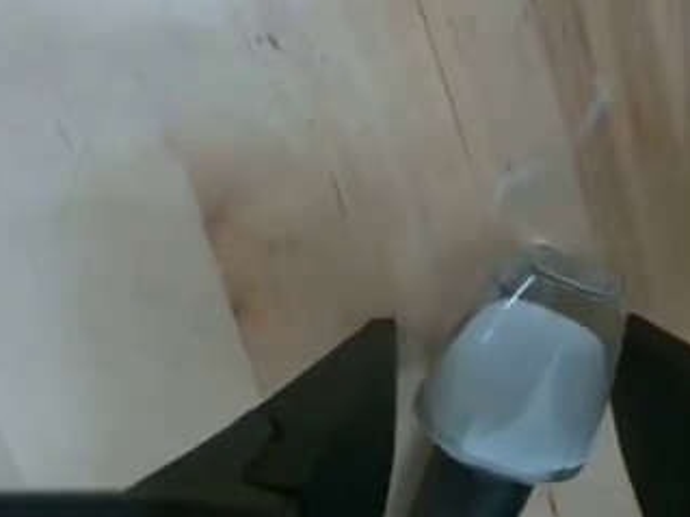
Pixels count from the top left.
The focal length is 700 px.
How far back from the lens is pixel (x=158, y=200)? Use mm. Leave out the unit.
103
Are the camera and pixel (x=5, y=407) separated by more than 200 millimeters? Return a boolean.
False
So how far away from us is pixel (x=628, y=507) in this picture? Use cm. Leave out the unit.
11.4
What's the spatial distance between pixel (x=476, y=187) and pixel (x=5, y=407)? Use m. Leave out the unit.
0.082
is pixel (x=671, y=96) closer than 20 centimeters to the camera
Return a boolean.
True
